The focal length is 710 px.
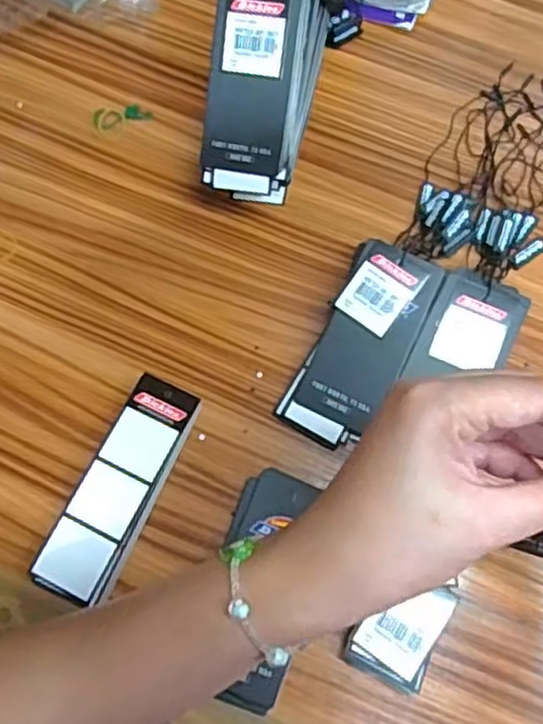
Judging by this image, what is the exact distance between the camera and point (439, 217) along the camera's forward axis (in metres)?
0.445

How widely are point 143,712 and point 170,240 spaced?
0.931 ft

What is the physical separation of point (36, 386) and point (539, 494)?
30.4 cm

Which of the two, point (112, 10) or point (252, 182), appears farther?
point (112, 10)

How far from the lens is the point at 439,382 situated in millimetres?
248

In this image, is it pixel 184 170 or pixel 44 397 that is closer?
pixel 44 397

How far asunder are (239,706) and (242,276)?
0.802 feet

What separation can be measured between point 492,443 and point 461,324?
0.140 metres

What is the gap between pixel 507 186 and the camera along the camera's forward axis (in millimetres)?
461

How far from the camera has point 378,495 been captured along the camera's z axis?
0.811 feet

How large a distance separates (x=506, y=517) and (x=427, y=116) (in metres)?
0.328

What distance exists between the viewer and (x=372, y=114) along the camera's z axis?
19.04 inches

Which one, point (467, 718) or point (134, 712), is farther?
point (467, 718)

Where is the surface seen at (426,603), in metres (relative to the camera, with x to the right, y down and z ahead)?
(0.082, 0.126, 0.380)

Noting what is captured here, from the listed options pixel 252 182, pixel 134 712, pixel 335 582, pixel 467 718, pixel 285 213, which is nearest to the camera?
pixel 335 582

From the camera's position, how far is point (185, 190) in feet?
1.578

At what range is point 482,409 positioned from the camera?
241mm

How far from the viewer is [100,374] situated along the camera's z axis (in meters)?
0.436

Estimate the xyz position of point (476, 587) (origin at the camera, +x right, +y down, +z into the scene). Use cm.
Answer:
(11.3, 12.3, 39.5)

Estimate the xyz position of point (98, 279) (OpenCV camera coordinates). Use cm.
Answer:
(-11.1, -5.4, 45.8)

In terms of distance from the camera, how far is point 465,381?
0.246 m

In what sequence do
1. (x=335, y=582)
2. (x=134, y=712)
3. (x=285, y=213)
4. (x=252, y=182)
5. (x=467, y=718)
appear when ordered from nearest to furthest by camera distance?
(x=335, y=582) < (x=134, y=712) < (x=467, y=718) < (x=252, y=182) < (x=285, y=213)

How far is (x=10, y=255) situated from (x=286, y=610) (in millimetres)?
316
